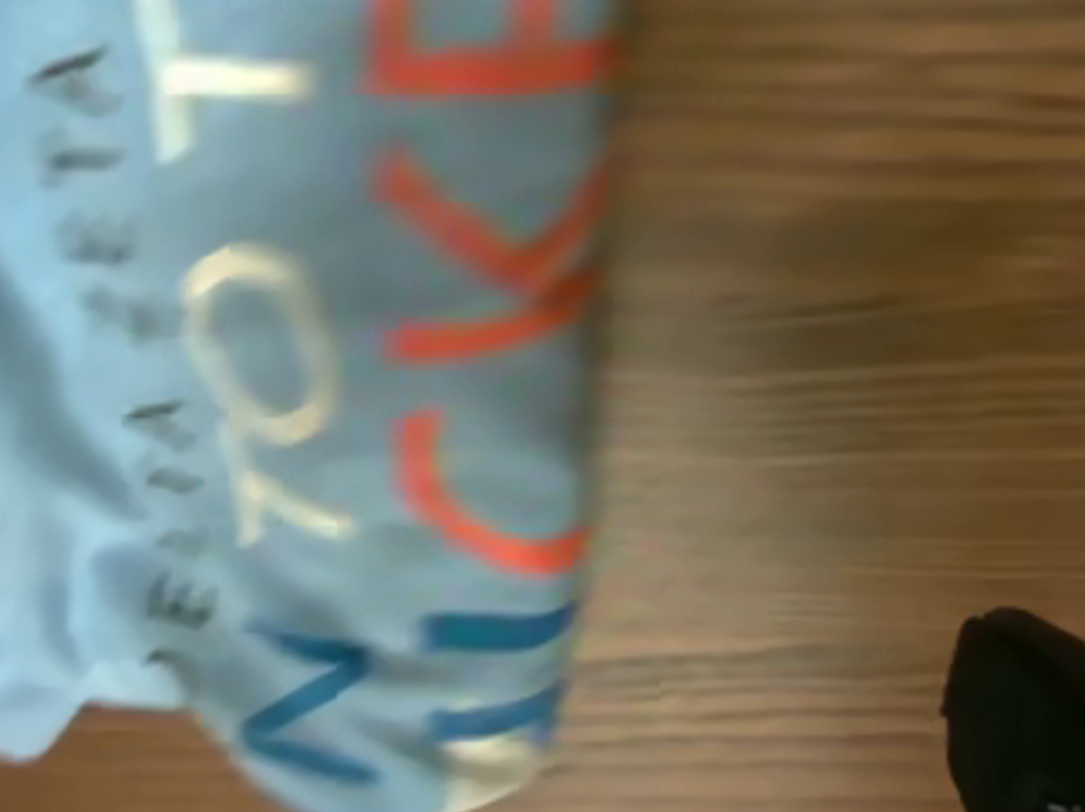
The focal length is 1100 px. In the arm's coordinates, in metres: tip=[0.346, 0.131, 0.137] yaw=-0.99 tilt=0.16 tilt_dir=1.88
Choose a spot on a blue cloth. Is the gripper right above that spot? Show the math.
Blue cloth: at (96, 55)
Where the gripper would land: (524, 265)
Gap right in the image ≈ -0.078 m
Gap up in the image ≈ 0.030 m
Image right, in the arm's axes = (cos(yaw), sin(yaw)) = (cos(-0.99), sin(-0.99)) = (0.549, -0.836)
Image up, in the arm's axes = (-sin(yaw), cos(yaw)) = (0.836, 0.549)
Move = gap right × image right + gap up × image up = -0.078 × (0.549, -0.836) + 0.030 × (0.836, 0.549) = (-0.018, 0.082) m
New position = tip + move = (0.346, 0.131) + (-0.018, 0.082) = (0.328, 0.213) m
Length of the move = √((-0.018)² + 0.082²) = 0.084 m
Lined up (within 0.02 m)? 0.084 ≥ 0.02, so no
